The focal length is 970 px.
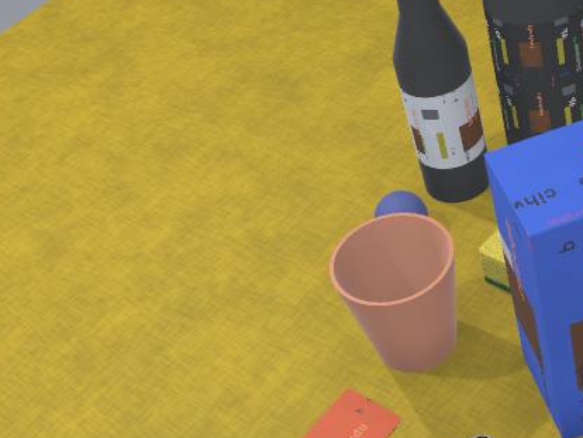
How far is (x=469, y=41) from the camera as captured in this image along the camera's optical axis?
100.3 centimetres

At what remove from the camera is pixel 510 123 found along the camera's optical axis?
81.1 centimetres

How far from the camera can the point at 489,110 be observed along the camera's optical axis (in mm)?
912

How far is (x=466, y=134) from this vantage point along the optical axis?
78.8cm

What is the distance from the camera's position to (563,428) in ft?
2.050

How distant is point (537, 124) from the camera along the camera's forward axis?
0.787 meters

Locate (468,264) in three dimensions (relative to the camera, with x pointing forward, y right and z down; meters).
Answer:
(0.777, 0.143, 0.036)

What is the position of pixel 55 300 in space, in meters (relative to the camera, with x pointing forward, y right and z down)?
(0.892, -0.212, 0.074)

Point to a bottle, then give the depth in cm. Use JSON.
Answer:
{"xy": [435, 79], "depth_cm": 74.7}

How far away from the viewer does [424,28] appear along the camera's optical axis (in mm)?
730

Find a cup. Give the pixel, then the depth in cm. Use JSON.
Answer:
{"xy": [399, 272], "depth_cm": 73.5}

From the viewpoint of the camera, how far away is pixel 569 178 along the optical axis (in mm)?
530
